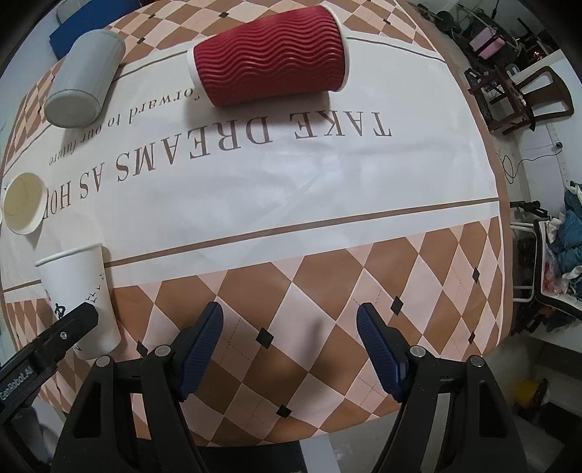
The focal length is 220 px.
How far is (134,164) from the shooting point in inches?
6.25

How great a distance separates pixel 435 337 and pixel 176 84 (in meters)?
0.378

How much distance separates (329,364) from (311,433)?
0.316 feet

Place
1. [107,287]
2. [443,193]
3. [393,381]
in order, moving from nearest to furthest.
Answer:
[393,381] → [107,287] → [443,193]

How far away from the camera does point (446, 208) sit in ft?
0.612

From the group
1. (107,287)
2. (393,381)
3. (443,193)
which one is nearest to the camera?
(393,381)

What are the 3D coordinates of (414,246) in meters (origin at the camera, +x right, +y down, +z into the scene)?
(0.115, -0.001, 0.183)

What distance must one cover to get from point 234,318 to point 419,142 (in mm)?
242

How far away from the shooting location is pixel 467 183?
0.190m

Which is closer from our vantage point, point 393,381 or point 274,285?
point 393,381

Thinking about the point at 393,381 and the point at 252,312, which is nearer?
the point at 393,381

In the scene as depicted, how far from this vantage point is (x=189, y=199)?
165 mm

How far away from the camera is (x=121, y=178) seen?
0.517 feet

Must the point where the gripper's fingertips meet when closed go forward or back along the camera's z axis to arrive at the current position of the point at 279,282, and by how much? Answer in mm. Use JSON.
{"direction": "forward", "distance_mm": 43}

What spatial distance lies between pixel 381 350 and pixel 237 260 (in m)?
0.124

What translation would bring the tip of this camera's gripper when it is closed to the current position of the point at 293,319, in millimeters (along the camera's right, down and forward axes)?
(2, 22, 44)

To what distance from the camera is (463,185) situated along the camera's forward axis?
189mm

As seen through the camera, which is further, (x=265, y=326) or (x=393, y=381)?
(x=265, y=326)

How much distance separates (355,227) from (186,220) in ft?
0.449

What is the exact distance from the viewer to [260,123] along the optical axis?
0.555 ft

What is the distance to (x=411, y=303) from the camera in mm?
184

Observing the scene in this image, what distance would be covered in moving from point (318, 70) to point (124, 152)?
0.608 ft

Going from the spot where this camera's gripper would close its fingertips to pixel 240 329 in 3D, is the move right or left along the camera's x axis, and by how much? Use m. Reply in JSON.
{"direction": "left", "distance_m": 0.041}

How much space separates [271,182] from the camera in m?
0.171

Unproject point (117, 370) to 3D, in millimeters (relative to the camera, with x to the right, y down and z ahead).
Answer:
(-61, 44, 53)

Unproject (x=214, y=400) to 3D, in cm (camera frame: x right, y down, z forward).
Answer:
(-7.2, 14.6, 16.7)

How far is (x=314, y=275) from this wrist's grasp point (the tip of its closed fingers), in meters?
0.051
